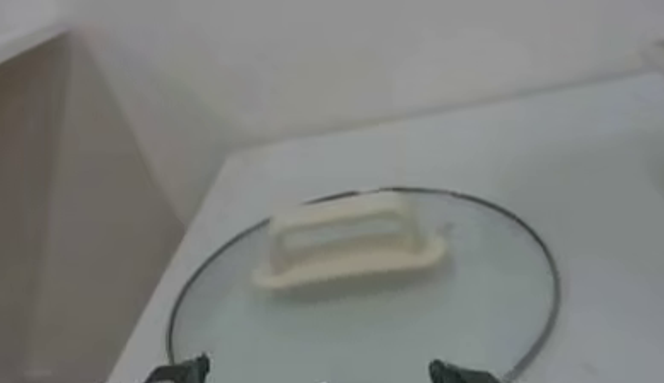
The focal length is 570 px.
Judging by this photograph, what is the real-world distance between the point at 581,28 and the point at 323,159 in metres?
0.314

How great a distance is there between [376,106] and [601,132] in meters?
0.255

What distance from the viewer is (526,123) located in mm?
601

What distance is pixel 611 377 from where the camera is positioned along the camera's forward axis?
0.971 feet

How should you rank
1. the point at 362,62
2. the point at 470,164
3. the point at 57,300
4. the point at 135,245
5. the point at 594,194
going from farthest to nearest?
the point at 57,300, the point at 135,245, the point at 362,62, the point at 470,164, the point at 594,194

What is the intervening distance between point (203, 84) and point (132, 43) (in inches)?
3.96

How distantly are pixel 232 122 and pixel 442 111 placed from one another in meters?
0.262

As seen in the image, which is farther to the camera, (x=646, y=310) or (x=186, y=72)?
(x=186, y=72)

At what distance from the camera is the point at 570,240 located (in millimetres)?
408

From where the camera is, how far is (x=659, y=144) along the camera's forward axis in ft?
1.644

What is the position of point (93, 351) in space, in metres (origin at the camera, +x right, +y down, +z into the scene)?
(-0.418, 0.278, 0.937)

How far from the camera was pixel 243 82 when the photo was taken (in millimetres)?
706

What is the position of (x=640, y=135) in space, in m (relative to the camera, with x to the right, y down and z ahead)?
(0.274, -0.048, 0.522)

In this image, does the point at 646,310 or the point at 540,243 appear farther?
the point at 540,243

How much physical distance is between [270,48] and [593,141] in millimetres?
369

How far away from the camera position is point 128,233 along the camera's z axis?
32.37 inches

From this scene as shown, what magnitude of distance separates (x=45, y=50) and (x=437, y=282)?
0.597 m

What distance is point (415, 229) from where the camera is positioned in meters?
0.394

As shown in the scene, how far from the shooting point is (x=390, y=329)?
0.364m

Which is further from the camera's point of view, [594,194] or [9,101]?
[9,101]

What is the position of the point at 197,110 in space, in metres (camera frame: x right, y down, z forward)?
(-0.175, -0.103, 0.727)

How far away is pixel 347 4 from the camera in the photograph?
0.656 metres

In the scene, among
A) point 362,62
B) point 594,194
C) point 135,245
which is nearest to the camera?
point 594,194
